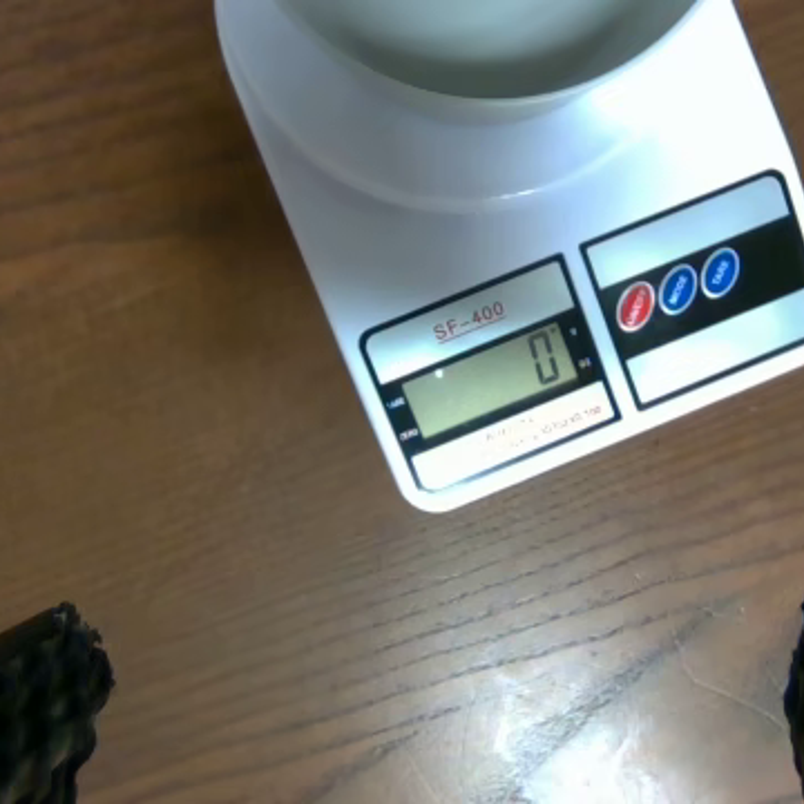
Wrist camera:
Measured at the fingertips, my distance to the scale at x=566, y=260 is 153 mm.
